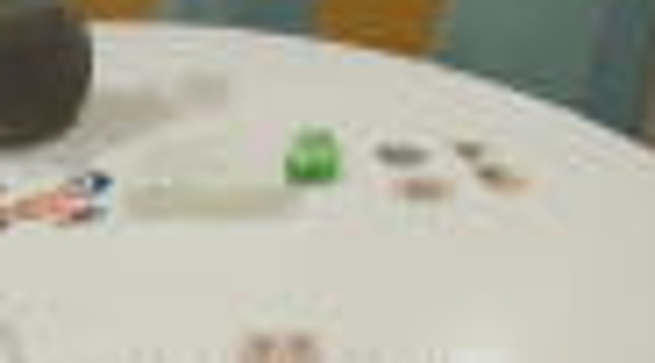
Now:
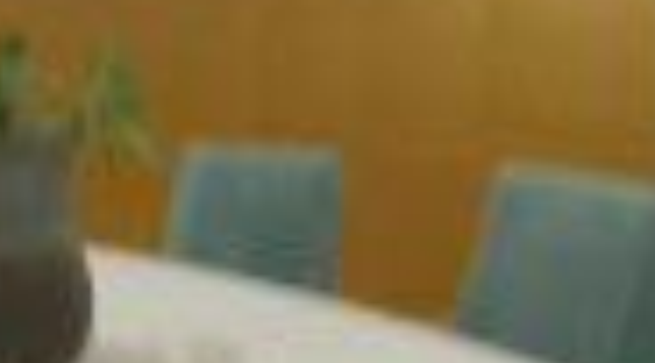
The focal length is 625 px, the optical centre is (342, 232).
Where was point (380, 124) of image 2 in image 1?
out of view
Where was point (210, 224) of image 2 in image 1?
out of view
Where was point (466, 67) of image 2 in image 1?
out of view
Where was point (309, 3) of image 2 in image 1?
out of view
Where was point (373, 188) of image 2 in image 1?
out of view
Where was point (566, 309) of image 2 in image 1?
[535, 42]
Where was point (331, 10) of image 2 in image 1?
out of view
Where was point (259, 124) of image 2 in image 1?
out of view
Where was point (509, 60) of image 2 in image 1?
out of view
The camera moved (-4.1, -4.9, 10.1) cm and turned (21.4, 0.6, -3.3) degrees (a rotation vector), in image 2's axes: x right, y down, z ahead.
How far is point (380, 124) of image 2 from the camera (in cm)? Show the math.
Same point in image 1: out of view, so can't triangulate
Depth by eye ~ 257.4 cm
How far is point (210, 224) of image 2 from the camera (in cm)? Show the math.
Same point in image 1: out of view, so can't triangulate
Depth by eye ~ 158.9 cm
